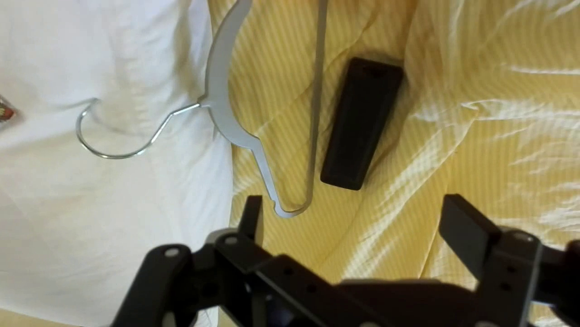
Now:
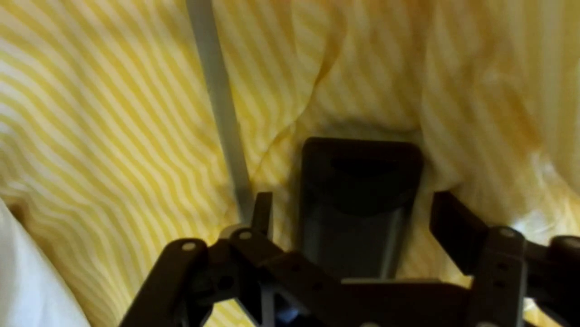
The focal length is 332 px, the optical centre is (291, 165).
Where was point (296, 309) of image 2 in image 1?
on the gripper
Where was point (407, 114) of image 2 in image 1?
[400, 52]
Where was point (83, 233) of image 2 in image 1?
[237, 86]
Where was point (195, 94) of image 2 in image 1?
[309, 26]
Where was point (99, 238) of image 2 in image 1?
[244, 90]
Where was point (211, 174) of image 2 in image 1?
[305, 66]
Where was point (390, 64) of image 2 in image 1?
[397, 27]
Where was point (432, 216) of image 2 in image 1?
on the gripper
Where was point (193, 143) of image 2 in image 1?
[301, 50]
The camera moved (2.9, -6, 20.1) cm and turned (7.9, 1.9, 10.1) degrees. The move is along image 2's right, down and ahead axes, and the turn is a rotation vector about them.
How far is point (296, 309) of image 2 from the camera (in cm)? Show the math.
Match in image 1: it moves with the camera, so can't triangulate
Depth ≈ 8.2 cm
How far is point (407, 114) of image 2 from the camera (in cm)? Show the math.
Match in image 1: (400, 52)
Lens distortion: small
Corrected for the turn = (400, 52) rotated by (-7.9, -1.9, -10.1) degrees = (368, 86)
Parallax in x = 368 - 407 = -39 px
Pixels from centre = 368 - 291 = 77 px
Depth = (focal length · move right - pixels from centre · move ahead) / parallax = (332 · 2.9 - 77 · 20.1) / (-39) = (962.8 - 1547.7) / (-39) = -584.9 / (-39) = 15.0 cm
